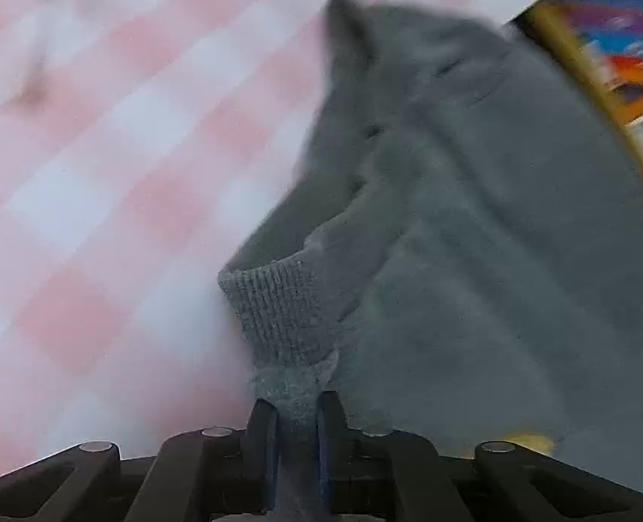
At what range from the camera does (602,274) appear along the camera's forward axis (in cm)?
26.8

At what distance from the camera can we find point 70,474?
0.259ft

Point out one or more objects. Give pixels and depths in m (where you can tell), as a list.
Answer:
- grey knit sweatshirt [489,234]
- pink-and-white checked tablecloth [2,144]: 0.149 m

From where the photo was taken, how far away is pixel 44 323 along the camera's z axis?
0.139m

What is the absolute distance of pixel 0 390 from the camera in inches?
4.89

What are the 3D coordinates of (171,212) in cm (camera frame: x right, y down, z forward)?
(-5.0, -1.6, 18.1)

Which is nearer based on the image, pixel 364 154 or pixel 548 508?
pixel 548 508

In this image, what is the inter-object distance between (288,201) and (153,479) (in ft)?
0.468

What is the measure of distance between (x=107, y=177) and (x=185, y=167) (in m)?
0.031

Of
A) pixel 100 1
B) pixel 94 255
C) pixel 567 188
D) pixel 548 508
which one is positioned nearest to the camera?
pixel 548 508

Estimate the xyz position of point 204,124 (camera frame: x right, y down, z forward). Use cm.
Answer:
(-4.4, -5.2, 20.6)

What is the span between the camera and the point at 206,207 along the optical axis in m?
0.191

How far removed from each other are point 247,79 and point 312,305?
4.54 inches

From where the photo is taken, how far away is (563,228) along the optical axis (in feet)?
0.879

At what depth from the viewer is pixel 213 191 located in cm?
19.6

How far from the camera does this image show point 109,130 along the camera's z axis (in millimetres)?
177

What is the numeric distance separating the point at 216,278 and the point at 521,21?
0.519 metres

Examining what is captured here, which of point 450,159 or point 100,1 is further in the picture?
point 450,159
